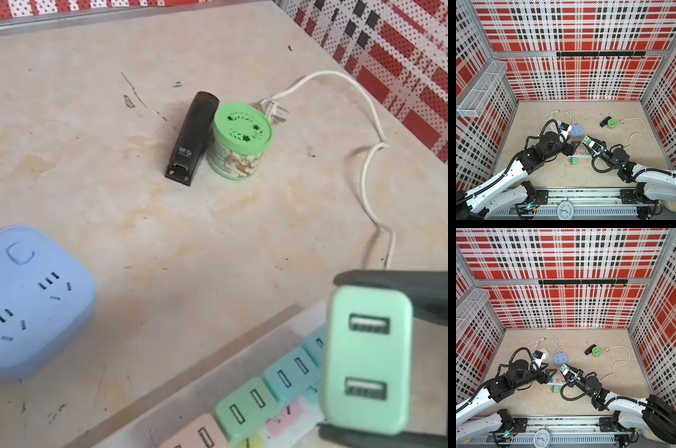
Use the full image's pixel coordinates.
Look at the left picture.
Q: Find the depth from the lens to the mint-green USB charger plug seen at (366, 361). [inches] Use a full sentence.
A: In this image, the depth of the mint-green USB charger plug seen at (366, 361) is roughly 5.2 in.
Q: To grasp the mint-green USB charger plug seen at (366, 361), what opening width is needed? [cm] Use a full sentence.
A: The width across the mint-green USB charger plug seen at (366, 361) works out to 2.5 cm.
